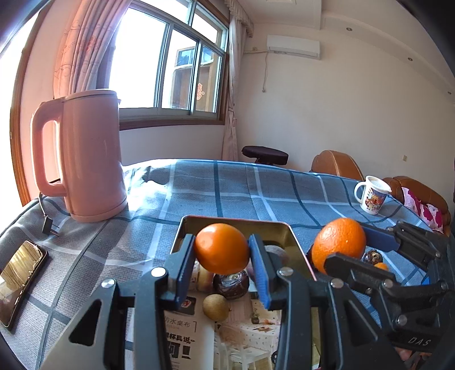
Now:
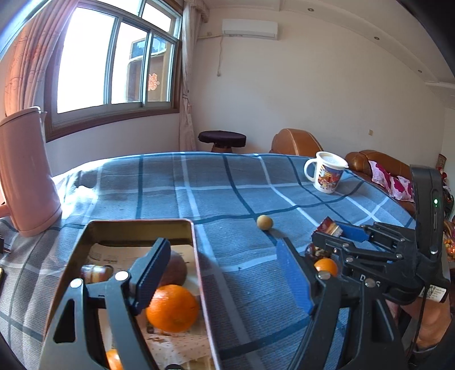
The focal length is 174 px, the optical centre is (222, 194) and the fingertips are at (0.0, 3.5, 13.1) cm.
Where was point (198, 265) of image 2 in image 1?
[307, 262]
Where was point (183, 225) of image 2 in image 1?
[277, 228]
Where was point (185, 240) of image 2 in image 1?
[274, 242]
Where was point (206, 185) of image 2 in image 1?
[277, 197]
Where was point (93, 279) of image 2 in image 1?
[200, 276]
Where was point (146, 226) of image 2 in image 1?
[245, 226]
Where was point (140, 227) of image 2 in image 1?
[238, 226]
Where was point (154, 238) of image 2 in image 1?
[248, 238]
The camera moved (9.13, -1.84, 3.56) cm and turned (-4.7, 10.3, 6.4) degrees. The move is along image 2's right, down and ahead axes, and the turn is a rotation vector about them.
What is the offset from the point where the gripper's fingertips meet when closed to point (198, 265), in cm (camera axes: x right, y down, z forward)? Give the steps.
Match in image 1: (307, 262)
Lens distortion: too large to triangulate
Depth: about 15.9 cm
Right of the camera: about -2.4 cm
Down from the camera: about 6.8 cm
Offset = (right, down, depth) - fingertips = (-2.4, 6.8, 15.9) - (0.0, 3.5, 13.1) = (-2.4, 3.3, 2.8) cm
Between the fingers? no
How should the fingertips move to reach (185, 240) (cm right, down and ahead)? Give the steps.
Match in image 1: (274, 242)
Lens distortion: too large to triangulate
Depth: about 23.1 cm
Right of the camera: about -5.1 cm
Down from the camera: about 6.2 cm
Offset = (right, down, depth) - fingertips = (-5.1, 6.2, 23.1) - (0.0, 3.5, 13.1) = (-5.1, 2.7, 10.0) cm
Between the fingers? no
